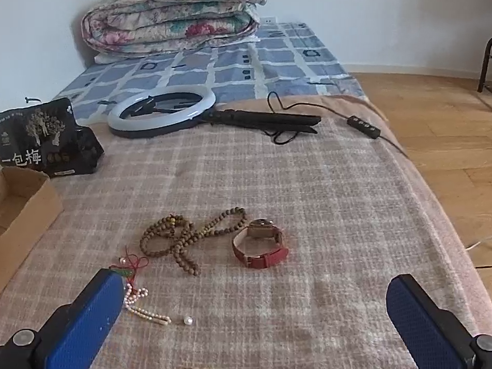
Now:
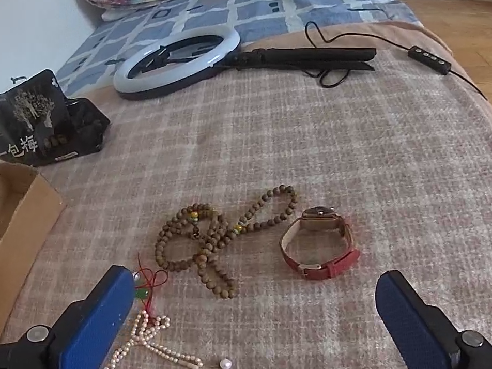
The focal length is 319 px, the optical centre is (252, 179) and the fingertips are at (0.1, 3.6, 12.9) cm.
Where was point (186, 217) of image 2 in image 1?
[165, 223]
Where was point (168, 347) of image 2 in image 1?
[145, 309]
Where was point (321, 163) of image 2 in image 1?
[267, 195]
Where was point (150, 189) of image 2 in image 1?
[137, 204]
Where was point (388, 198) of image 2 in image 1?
[313, 220]
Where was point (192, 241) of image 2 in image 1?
[168, 239]
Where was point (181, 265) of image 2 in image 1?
[159, 254]
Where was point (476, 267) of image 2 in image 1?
[376, 268]
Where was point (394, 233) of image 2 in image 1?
[314, 242]
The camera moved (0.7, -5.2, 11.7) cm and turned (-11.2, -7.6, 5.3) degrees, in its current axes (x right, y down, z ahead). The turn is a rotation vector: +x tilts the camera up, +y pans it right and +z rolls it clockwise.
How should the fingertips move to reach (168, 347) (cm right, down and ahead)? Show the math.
Match in image 1: (145, 309)
Lens distortion: large, but it has little effect on this depth
Without the rotation = (145, 309) rotated by (11.2, 7.6, -5.3) degrees = (204, 244)
Disparity in y = 244 − 347 = -103 px
Pixels from centre = 244 − 179 = 65 px
Depth = (focal length × move down − pixels from centre × move ahead) ÷ disparity = (319 × (-5.2) − 65 × 11.7) ÷ (-103) = (-1658.8 − 760.5) ÷ (-103) = -2419.3 ÷ (-103) = 23.5 cm
Right of the camera ≈ -7.1 cm
Down from the camera ≈ 14.1 cm
Offset = (right, down, depth) − fingertips = (-7.1, 14.1, 23.5) − (0.1, 3.6, 12.9) = (-7.2, 10.5, 10.6) cm
Is that point where the fingertips would close? no
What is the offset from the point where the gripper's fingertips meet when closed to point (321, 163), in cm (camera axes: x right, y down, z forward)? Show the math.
Match in image 1: (267, 195)
Lens distortion: small
Without the rotation = (267, 195) rotated by (11.2, 7.6, -5.3) degrees = (309, 129)
Disparity in y = 129 − 163 = -34 px
Pixels from centre = 129 − 179 = -50 px
Depth = (focal length × move down − pixels from centre × move ahead) ÷ disparity = (319 × (-5.2) − (-50) × 11.7) ÷ (-34) = (-1658.8 − (-585)) ÷ (-34) = -1073.8 ÷ (-34) = 31.6 cm
Right of the camera = (x − centre x) × depth ÷ focal length = (321 − 252) × 31.6 ÷ 319 = 6.8 cm
Down from the camera = (y − centre y) × depth ÷ focal length = (163 − 179) × 31.6 ÷ 319 = -1.6 cm
Offset = (right, down, depth) − fingertips = (6.8, -1.6, 31.6) − (0.1, 3.6, 12.9) = (6.7, -5.2, 18.7) cm
Is that point where the fingertips would close? no
